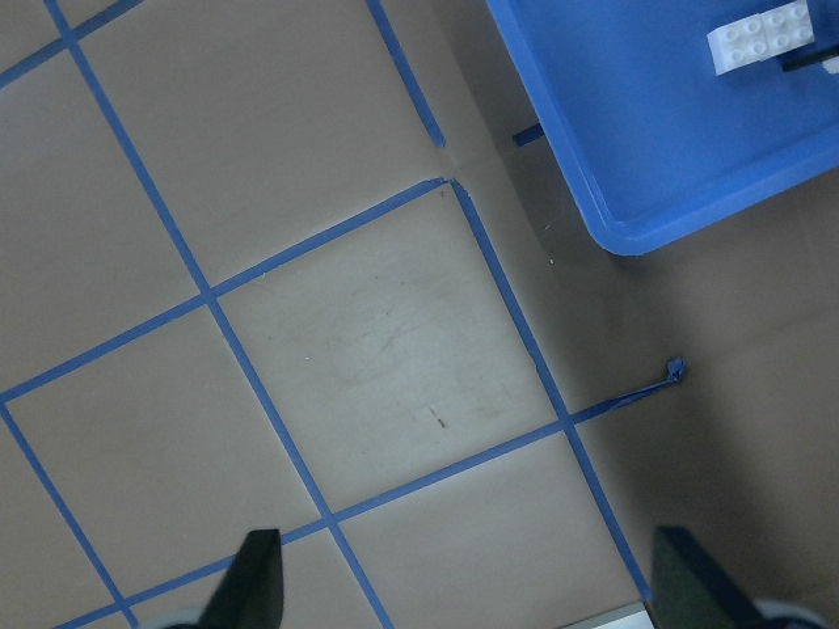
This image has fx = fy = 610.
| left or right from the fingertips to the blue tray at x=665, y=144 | right |
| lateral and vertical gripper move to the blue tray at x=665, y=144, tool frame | 7 in to the right and 6 in up |
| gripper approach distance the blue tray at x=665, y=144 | 14 in |
